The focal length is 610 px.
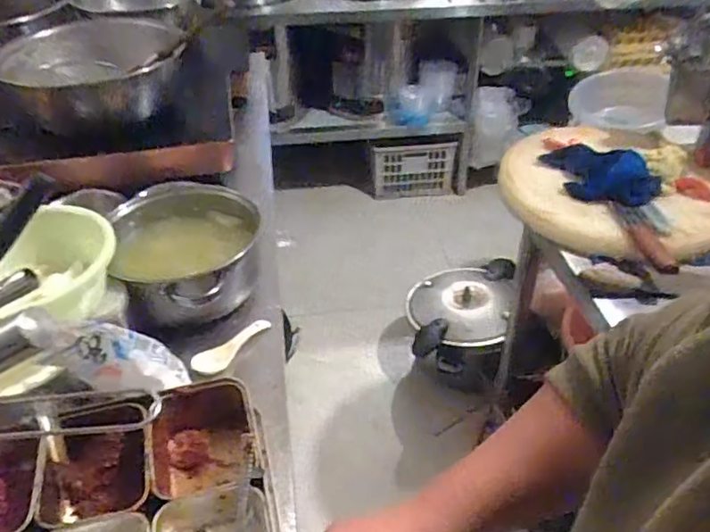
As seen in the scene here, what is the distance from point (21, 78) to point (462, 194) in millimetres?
1855

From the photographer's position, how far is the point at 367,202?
2.53 meters

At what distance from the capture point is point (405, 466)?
160.1 centimetres

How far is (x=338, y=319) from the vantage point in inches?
79.16

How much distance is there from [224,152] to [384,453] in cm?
93.3

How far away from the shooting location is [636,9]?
2.13m

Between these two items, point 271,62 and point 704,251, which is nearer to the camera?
point 704,251

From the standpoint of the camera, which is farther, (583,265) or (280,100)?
(280,100)

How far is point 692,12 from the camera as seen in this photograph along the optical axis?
7.014 ft

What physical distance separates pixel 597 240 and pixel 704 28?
460 mm

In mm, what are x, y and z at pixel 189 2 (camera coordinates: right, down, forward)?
(-426, -678, 1580)

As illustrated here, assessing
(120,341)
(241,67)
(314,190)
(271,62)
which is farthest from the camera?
(314,190)

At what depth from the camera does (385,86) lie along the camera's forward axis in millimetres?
2327

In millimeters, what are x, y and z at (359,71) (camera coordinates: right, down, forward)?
(18, -722, 2286)

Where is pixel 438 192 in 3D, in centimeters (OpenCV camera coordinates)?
(35.4, -31.2, 260.8)

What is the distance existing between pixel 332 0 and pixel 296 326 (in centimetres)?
110.4

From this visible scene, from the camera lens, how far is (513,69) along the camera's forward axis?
228.5cm

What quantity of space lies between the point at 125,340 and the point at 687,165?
976 mm

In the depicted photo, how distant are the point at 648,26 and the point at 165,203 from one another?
1958mm

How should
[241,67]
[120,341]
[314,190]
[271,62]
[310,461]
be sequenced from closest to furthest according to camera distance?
[120,341] → [310,461] → [241,67] → [271,62] → [314,190]

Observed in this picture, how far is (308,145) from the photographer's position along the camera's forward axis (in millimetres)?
2417

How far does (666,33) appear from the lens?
218.4cm

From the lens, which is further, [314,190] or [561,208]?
[314,190]
